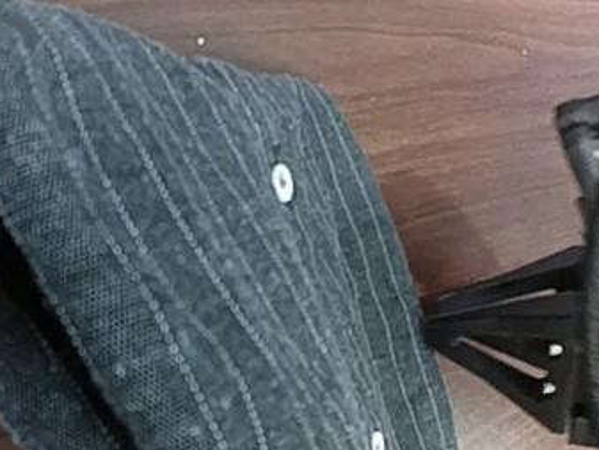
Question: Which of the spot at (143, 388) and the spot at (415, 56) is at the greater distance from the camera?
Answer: the spot at (415, 56)

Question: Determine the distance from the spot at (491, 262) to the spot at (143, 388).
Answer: 11.3 inches

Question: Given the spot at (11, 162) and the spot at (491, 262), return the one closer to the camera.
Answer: the spot at (11, 162)

